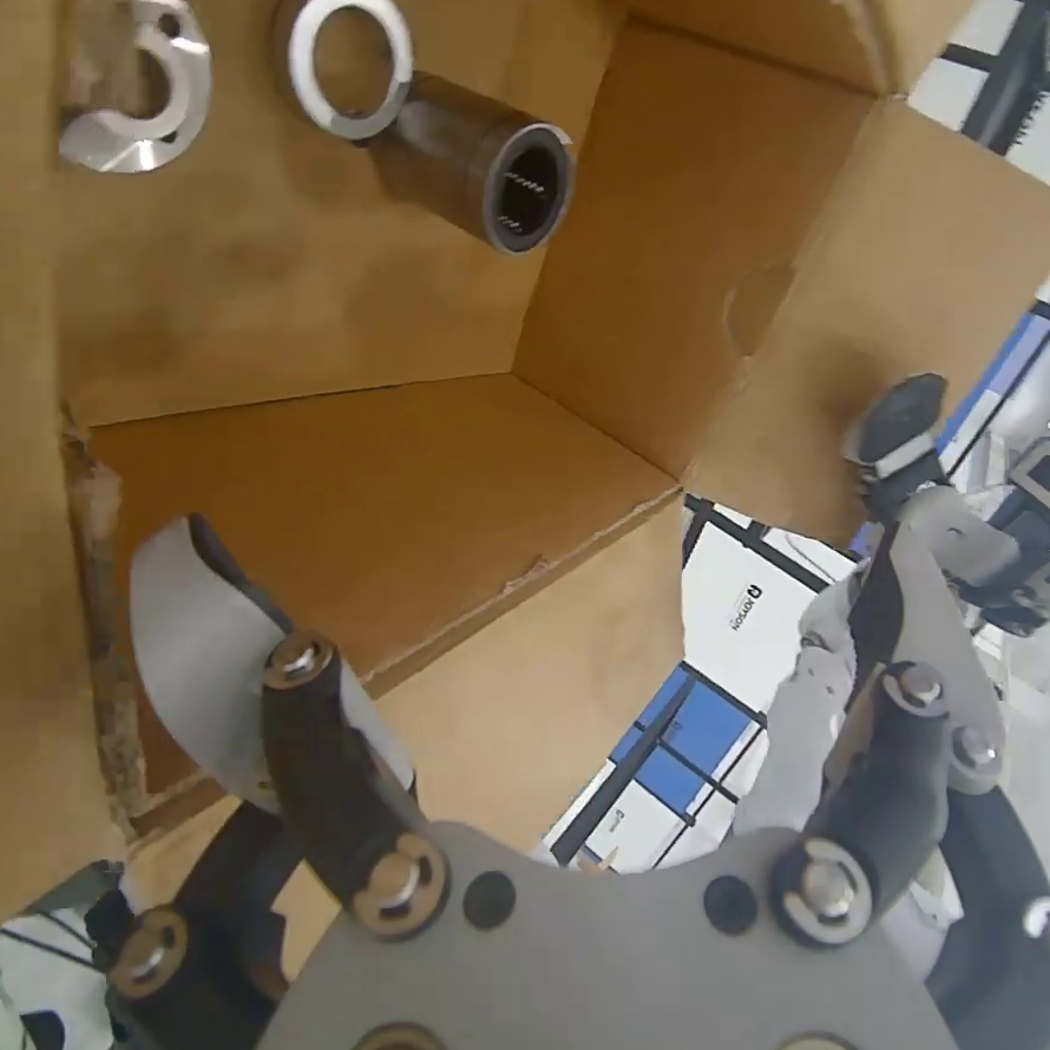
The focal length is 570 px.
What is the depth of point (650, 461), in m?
0.366
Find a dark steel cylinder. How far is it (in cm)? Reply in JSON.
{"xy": [458, 153], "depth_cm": 21.2}
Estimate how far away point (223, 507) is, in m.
0.198
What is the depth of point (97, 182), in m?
0.161
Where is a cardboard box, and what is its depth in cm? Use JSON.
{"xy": [421, 430], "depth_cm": 29.2}
